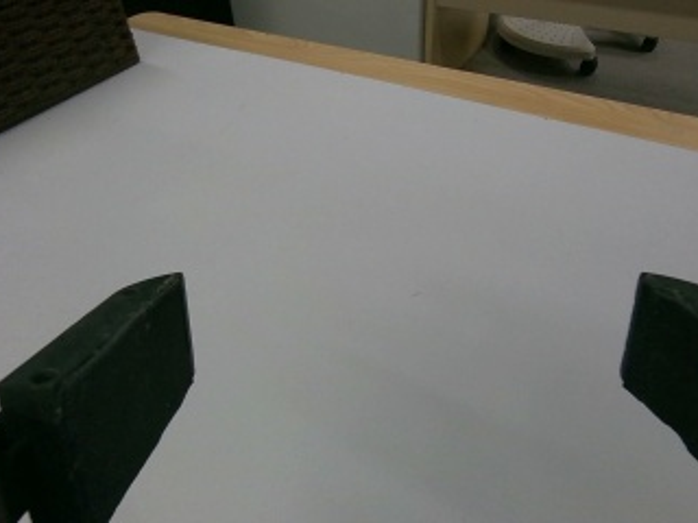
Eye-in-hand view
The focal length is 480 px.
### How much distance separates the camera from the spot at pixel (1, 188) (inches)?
~14 inches

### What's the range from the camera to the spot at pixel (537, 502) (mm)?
~185 millimeters

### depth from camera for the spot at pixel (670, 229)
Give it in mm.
~284 millimeters

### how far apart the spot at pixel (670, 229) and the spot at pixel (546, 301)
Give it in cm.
~10 centimeters

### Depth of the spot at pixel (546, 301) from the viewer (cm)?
~25 centimeters

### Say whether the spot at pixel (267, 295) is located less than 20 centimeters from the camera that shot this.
no

